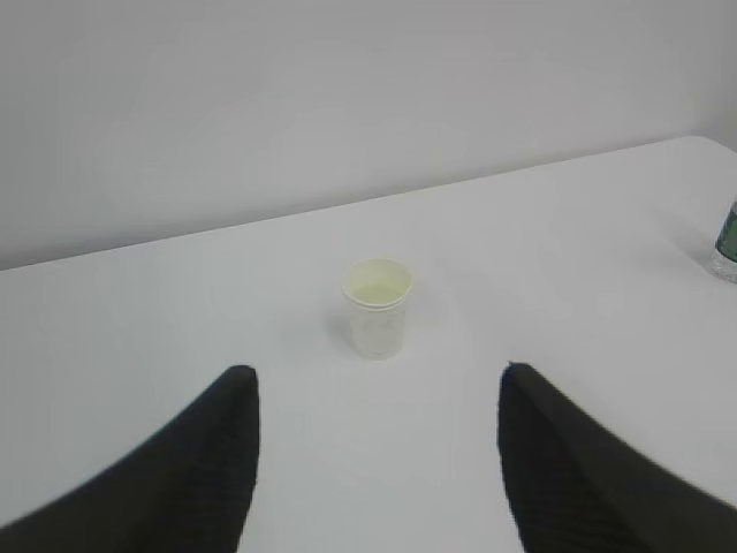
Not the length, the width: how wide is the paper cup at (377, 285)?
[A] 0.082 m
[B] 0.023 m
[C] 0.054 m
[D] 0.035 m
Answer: C
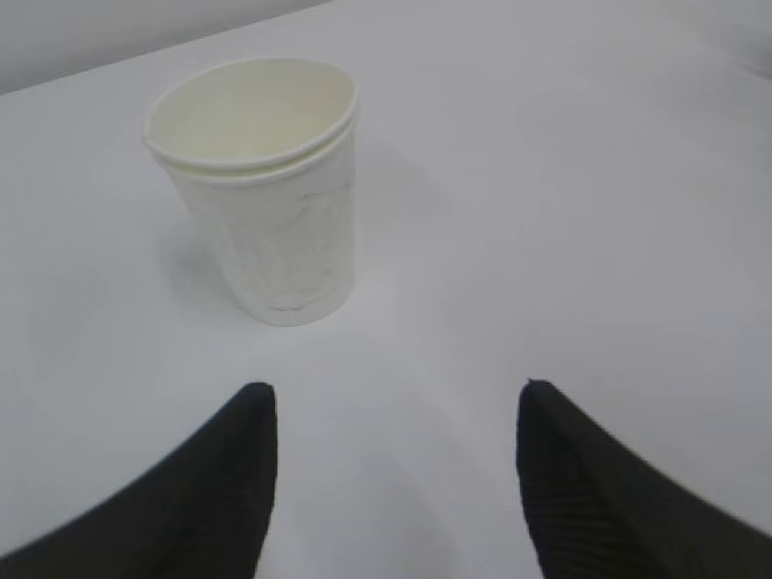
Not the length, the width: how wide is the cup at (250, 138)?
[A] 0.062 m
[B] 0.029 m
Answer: A
